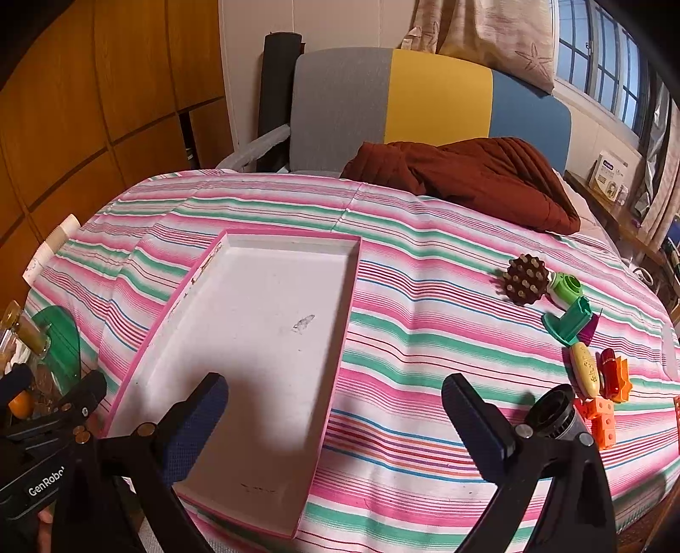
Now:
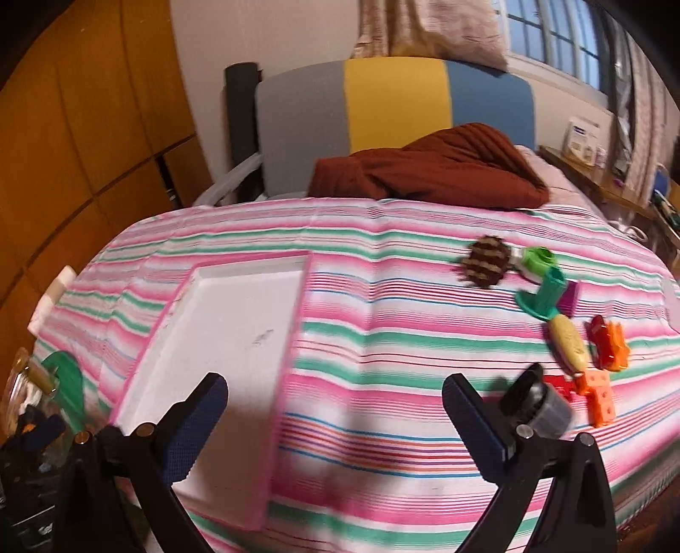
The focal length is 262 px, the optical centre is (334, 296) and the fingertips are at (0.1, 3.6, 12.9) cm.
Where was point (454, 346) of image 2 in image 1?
[491, 357]
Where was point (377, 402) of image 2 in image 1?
[421, 404]
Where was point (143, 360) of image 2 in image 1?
[157, 332]
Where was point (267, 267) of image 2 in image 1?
[308, 246]
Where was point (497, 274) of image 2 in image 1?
[534, 294]
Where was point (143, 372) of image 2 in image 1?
[156, 345]
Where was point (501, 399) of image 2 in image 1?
[528, 413]
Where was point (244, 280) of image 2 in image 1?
[280, 256]
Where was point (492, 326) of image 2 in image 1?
[524, 343]
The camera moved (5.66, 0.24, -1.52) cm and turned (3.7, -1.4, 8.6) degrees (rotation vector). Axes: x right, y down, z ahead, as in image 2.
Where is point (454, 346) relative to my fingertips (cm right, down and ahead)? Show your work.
Same point in image 1: (491, 357)
Lens distortion: too large to triangulate
Depth ≈ 23.2 cm
Right of the camera ≈ 11.7 cm
Down from the camera ≈ 4.8 cm
Offset = (right, down, depth) - fingertips = (11.7, 4.8, 23.2) - (0.1, 3.6, 12.9) = (11.6, 1.2, 10.3) cm
Between the fingers? no
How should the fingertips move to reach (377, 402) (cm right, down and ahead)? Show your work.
Same point in image 1: (421, 404)
Lens distortion: too large to triangulate
Depth ≈ 20.7 cm
Right of the camera ≈ 3.6 cm
Down from the camera ≈ 8.9 cm
Offset = (right, down, depth) - fingertips = (3.6, 8.9, 20.7) - (0.1, 3.6, 12.9) = (3.5, 5.3, 7.8) cm
Between the fingers? no
